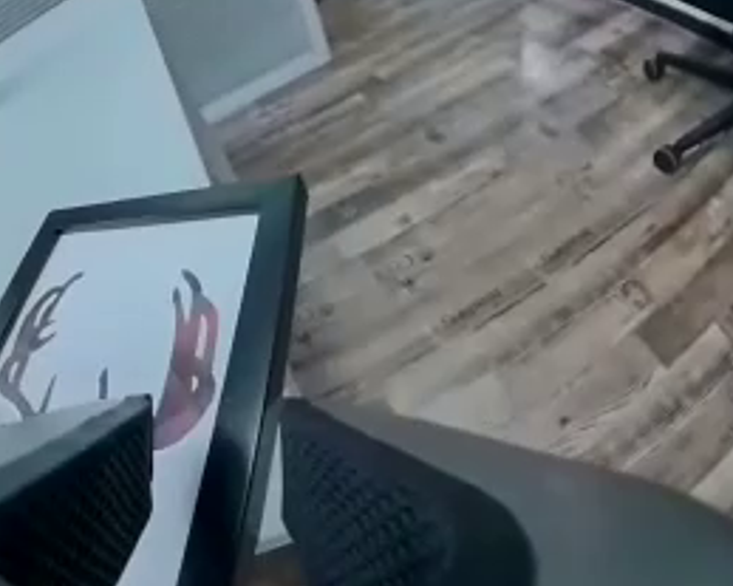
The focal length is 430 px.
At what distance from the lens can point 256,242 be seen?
141 millimetres

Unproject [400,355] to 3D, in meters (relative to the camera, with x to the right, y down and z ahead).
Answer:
(0.079, 0.142, 1.036)

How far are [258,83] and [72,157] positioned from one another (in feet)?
5.185

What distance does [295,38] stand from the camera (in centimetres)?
153.5

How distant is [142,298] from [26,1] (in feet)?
5.131

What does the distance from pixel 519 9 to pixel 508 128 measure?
768 millimetres

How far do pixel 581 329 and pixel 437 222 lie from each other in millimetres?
449

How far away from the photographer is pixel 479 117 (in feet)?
4.479

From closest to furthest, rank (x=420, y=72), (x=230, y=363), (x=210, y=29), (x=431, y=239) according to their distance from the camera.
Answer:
(x=230, y=363), (x=431, y=239), (x=210, y=29), (x=420, y=72)

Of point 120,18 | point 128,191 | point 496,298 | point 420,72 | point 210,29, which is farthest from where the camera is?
point 420,72

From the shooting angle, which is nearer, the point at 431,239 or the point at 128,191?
the point at 128,191

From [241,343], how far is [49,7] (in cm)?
159.4

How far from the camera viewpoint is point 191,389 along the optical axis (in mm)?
125

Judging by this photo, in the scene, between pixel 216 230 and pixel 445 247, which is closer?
pixel 216 230

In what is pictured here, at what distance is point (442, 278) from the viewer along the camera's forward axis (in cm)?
111.6

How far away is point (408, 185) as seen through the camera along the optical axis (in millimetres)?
1281

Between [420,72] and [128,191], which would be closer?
[128,191]

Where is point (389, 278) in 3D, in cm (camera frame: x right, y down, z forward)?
(5.8, -3.5, 114.1)

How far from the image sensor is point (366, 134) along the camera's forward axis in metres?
1.429

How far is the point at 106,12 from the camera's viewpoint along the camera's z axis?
441 millimetres

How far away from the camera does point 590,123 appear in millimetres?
1261

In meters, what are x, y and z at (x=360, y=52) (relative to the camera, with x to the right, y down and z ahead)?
(0.026, -1.024, 1.707)

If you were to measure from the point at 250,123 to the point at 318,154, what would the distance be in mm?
404
